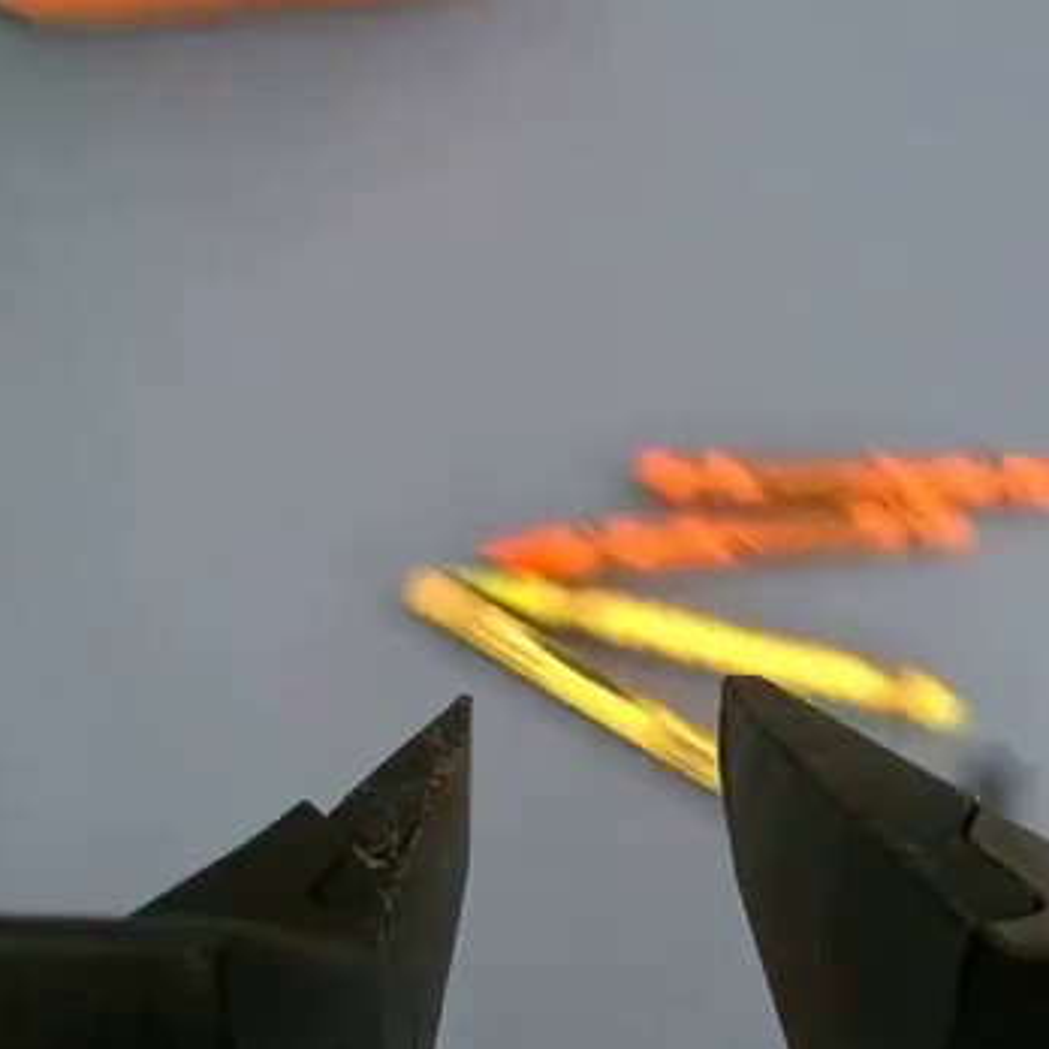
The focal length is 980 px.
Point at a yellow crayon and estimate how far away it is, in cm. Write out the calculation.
Pixel: (691, 637)
Opposite edges: (452, 574), (965, 710)
Apparent size = sqrt((965 - 452)**2 + (710 - 574)**2) = 531 px
Actual size ~ 9.9 cm
Depth = focal length * actual size / apparent size = 980 * 9.9 / 531 = 18.3 cm
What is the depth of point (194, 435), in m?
0.199
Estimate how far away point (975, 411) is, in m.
0.207
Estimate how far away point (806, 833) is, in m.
0.081
